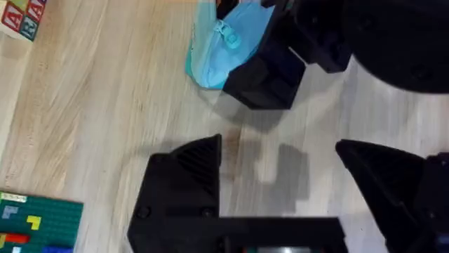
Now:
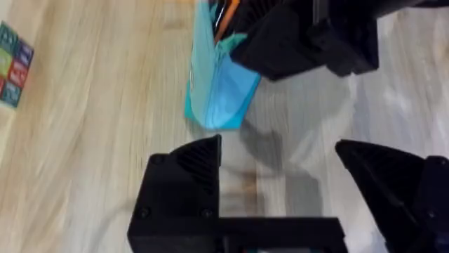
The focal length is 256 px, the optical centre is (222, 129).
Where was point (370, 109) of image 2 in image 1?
[357, 89]
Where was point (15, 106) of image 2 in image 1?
[32, 39]
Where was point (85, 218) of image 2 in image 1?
[90, 146]
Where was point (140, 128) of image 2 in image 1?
[143, 76]
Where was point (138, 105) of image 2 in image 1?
[144, 54]
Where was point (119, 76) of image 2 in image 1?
[129, 23]
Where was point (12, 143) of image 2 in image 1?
[30, 72]
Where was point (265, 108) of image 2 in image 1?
hidden
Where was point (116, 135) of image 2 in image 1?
[121, 79]
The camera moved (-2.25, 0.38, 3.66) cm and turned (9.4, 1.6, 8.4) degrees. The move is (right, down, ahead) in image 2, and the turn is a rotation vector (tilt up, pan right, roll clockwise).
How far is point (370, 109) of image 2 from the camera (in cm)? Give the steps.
In image 1: (357, 89)
Lens distortion: small
Corrected for the turn = (357, 89) rotated by (-9.4, -1.6, -8.4) degrees = (342, 113)
Disparity in x = 342 - 370 = -28 px
Pixels from centre = 342 - 222 = 120 px
Depth = (focal length * move right - pixels from centre * move ahead) / disparity = (256 * (-2.25) - 120 * 3.66) / (-28) = (-576 - 439.2) / (-28) = -1015.2 / (-28) = 36.3 cm
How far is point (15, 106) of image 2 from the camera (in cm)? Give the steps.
In image 1: (32, 39)
Lens distortion: small
Corrected for the turn = (32, 39) rotated by (-9.4, -1.6, -8.4) degrees = (19, 111)
Disparity in y = 111 - 106 = 5 px, too small to triangulate
Depth ~ 34.3 cm
